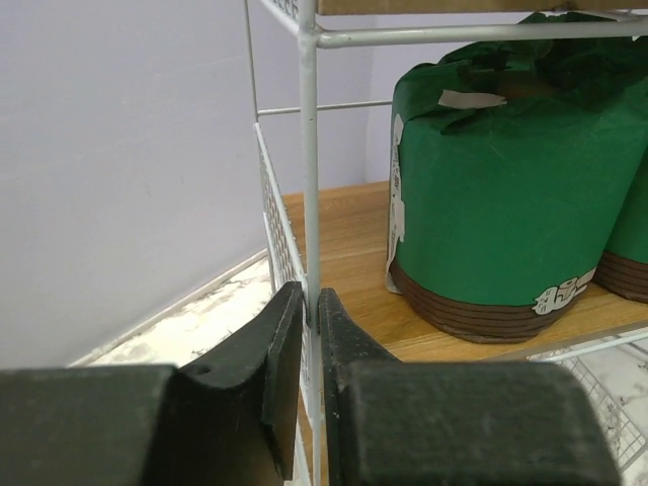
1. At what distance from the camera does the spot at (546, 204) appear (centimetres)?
About 16.7cm from the camera.
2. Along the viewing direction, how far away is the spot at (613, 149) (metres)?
It's roughly 0.158m from the lens.
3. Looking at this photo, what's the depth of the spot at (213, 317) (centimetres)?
The depth is 55.1cm.
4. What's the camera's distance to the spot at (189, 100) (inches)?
19.0in, roughly.
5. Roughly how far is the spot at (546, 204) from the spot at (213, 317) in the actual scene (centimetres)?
Roughly 47.3cm.
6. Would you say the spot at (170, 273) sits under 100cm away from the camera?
yes
